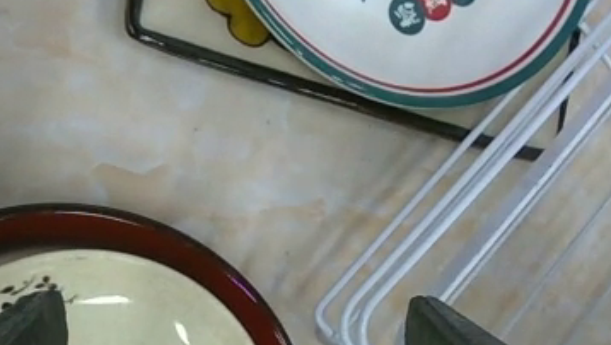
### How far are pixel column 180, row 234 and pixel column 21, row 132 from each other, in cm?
7.3

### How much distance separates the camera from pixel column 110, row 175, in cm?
29.0

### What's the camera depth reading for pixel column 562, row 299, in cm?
38.2

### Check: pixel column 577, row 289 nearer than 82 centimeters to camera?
yes

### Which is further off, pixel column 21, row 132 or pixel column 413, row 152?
pixel column 413, row 152

